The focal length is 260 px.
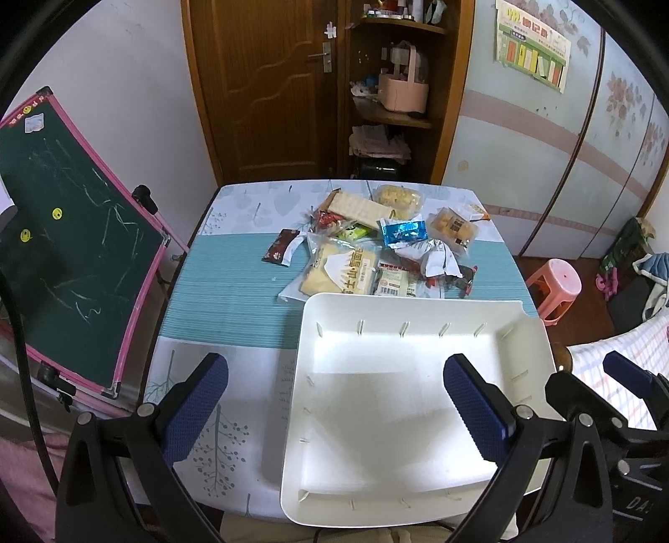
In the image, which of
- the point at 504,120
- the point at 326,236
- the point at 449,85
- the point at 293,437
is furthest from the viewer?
the point at 504,120

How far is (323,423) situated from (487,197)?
47.53 inches

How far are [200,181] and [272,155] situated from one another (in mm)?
498

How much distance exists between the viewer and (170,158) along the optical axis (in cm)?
103.1

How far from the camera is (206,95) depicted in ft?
3.61

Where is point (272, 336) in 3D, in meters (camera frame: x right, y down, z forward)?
(-0.084, 0.075, 0.350)

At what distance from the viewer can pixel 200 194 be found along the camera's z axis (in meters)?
1.40

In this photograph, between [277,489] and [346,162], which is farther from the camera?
[346,162]

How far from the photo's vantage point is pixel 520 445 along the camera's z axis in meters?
0.05

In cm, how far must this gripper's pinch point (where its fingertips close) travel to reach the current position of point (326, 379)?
20.2

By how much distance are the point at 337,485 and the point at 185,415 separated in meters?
0.26

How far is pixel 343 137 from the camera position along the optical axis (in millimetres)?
1373

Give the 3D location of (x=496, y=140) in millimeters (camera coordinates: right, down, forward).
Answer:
(673, -589, 777)

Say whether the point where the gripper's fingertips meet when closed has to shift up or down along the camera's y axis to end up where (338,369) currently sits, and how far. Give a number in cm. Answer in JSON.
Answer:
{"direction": "down", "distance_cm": 7.7}

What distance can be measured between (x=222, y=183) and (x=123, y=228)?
1287 mm

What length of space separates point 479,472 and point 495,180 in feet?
3.80

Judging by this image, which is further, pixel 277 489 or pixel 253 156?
pixel 253 156

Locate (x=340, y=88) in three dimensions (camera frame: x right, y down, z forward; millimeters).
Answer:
(45, -1085, 1130)

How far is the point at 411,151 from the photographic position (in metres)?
1.11

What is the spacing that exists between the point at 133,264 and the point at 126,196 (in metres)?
0.20

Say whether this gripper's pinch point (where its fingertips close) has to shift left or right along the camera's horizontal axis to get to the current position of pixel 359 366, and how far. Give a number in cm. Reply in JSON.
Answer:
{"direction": "right", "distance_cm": 3.5}

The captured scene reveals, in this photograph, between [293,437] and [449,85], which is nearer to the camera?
[293,437]

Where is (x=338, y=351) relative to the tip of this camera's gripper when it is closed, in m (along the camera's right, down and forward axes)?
(0.008, 0.057, 0.204)

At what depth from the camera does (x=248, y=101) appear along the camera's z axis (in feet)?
3.88

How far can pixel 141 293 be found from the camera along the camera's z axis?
55.1 cm

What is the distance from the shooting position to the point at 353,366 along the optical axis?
1.059ft

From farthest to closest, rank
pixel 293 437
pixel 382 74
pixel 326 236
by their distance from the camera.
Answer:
pixel 382 74, pixel 326 236, pixel 293 437
